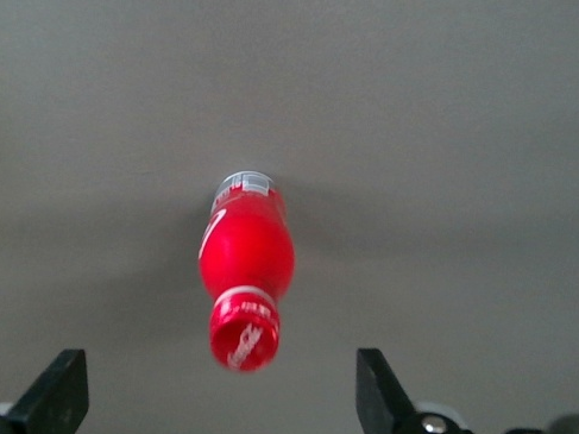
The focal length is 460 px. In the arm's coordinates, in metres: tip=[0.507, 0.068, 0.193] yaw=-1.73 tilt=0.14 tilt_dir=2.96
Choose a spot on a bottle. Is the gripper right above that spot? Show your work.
Bottle: at (246, 259)
Going straight down, the gripper lands at: (219, 333)
Offset right in the image ≈ 0.010 m
Offset up in the image ≈ 0.013 m
Image right, in the arm's axes = (cos(yaw), sin(yaw)) = (cos(-1.73), sin(-1.73)) = (-0.159, -0.987)
Image up, in the arm's axes = (-sin(yaw), cos(yaw)) = (0.987, -0.159)
Move = offset right × image right + offset up × image up = 0.010 × (-0.159, -0.987) + 0.013 × (0.987, -0.159) = (0.011, -0.012) m
Target = tip + move = (0.507, 0.068) + (0.011, -0.012) = (0.518, 0.056) m
Length of the move = √(0.011² + (-0.012)²) = 0.016 m
Lined up (within 0.02 m)? 0.016 < 0.02, so yes
